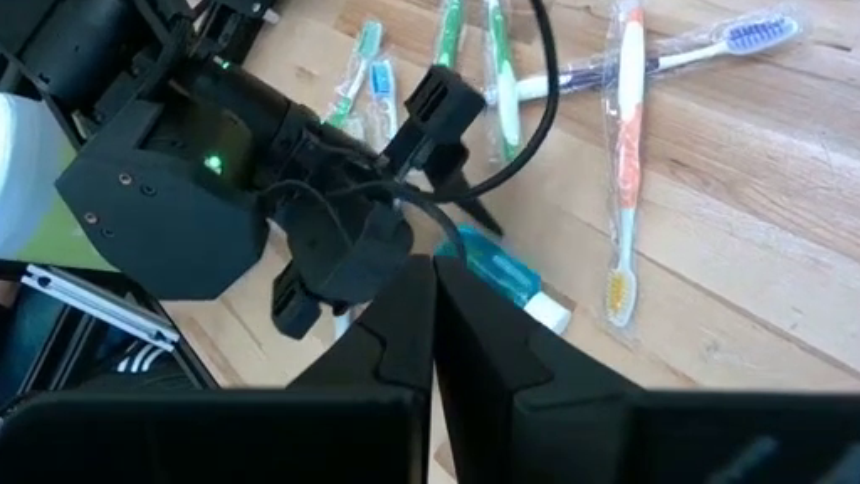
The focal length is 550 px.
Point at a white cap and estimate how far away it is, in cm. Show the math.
Location: (545, 305)
Edges: (530, 300), (566, 324)
Apparent size = sqrt((566 - 530)^2 + (324 - 300)^2) = 43 px
Physical size ≈ 2.4 cm
Distance from the camera = focal length * physical size / apparent size = 550 * 2.4 / 43 = 30.7 cm
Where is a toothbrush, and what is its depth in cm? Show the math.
Location: (632, 54)
Edges: (620, 326), (633, 6)
Apparent size = sqrt((633 - 620)^2 + (326 - 6)^2) = 320 px
Physical size ≈ 18.7 cm
Distance from the camera = focal length * physical size / apparent size = 550 * 18.7 / 320 = 32.1 cm
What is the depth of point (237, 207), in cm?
20.3
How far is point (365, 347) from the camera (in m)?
0.07
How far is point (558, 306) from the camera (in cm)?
31.6
